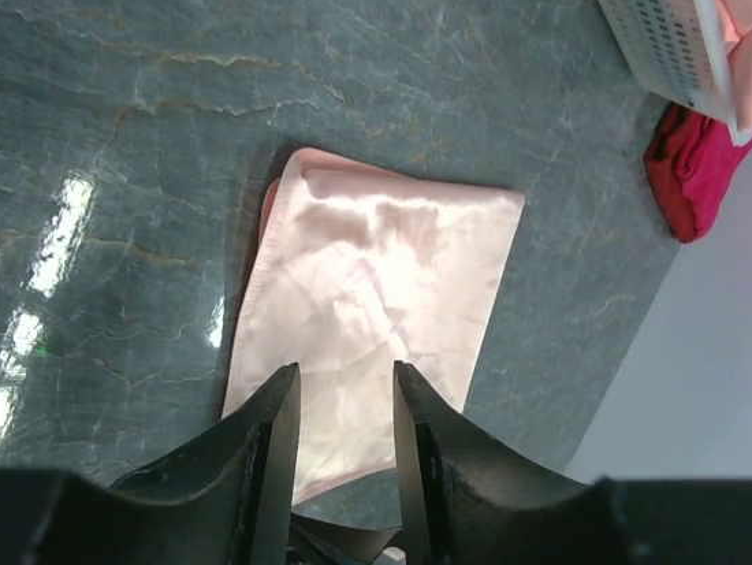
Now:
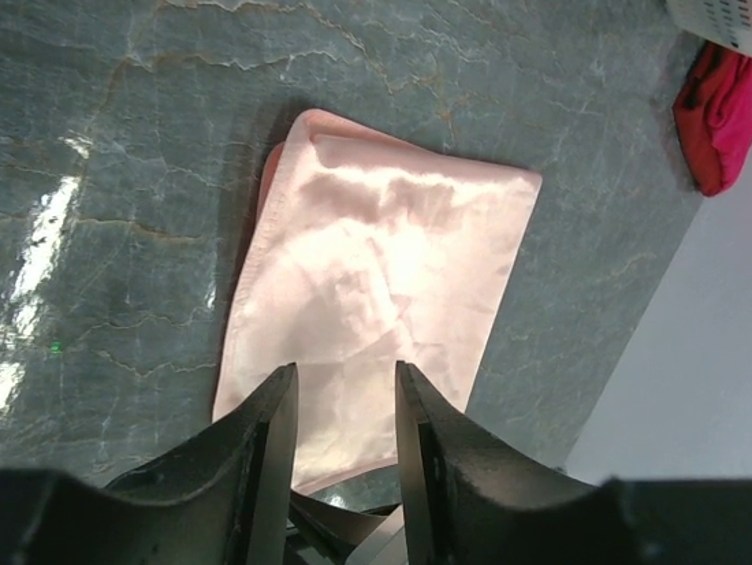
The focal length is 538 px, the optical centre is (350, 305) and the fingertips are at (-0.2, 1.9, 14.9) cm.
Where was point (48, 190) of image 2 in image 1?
[58, 212]
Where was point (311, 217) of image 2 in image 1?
[307, 242]
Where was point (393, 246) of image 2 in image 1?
[384, 265]
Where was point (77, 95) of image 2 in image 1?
[88, 132]
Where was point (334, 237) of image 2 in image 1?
[329, 258]
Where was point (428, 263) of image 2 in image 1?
[419, 279]
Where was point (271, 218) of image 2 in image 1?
[270, 243]
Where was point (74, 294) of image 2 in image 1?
[75, 306]
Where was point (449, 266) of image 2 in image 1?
[439, 281]
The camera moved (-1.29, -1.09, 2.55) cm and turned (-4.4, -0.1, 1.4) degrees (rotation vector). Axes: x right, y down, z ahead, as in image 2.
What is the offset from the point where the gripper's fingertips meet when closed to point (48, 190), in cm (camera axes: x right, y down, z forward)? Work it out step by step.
In image 1: (58, 212)
Lens distortion: small
With the camera's turn undone = (58, 212) rotated by (4.4, 0.1, -1.4) degrees = (52, 176)
Disparity in y = 176 − 190 = -14 px
Pixels from centre = 176 − 305 = -129 px
Depth = (focal length × move down − pixels from centre × move ahead) / disparity = (538 × (-1.09) − (-129) × 2.55) / (-14) = (-586.42 − (-328.95)) / (-14) = -257.47 / (-14) = 18.4 cm
Right of the camera ≈ -10.5 cm
Down from the camera ≈ -4.0 cm
Offset = (right, down, depth) − fingertips = (-10.5, -4.0, 18.4) − (-0.2, 1.9, 14.9) = (-10.3, -5.9, 3.5) cm
Would the fingertips close on that exact spot? no
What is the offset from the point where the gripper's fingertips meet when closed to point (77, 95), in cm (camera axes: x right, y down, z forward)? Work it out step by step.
In image 1: (88, 132)
Lens distortion: small
With the camera's turn undone = (88, 132) rotated by (4.4, 0.1, -1.4) degrees = (77, 92)
Disparity in y = 92 − 95 = -3 px, too small to triangulate
Depth ≈ 18.5 cm
Right of the camera = (x − centre x) × depth / focal length = (77 − 350) × 18.5 / 538 = -9.4 cm
Down from the camera = (y − centre y) × depth / focal length = (95 − 305) × 18.5 / 538 = -7.2 cm
Offset = (right, down, depth) − fingertips = (-9.4, -7.2, 18.5) − (-0.2, 1.9, 14.9) = (-9.2, -9.1, 3.6) cm
Would the fingertips close on that exact spot? no
